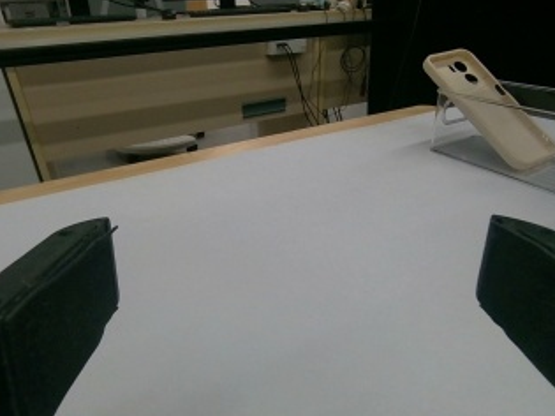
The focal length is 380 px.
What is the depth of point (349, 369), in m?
0.198
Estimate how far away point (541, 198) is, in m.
0.350
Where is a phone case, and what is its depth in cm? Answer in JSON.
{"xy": [520, 141], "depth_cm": 40.0}
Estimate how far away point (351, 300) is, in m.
0.244
